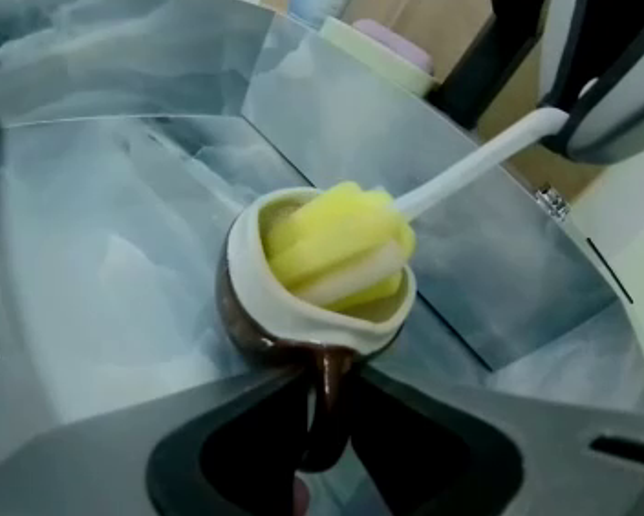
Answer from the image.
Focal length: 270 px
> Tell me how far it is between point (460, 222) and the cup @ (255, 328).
Estimated: 0.173 m.
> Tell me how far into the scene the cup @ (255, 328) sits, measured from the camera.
0.122 m, roughly.
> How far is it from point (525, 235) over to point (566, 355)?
Estimated: 0.099 m.
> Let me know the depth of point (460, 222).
Its depth is about 0.204 m.
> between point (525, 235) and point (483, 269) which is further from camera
Point (483, 269) is further.
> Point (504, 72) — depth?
Its depth is about 0.176 m.
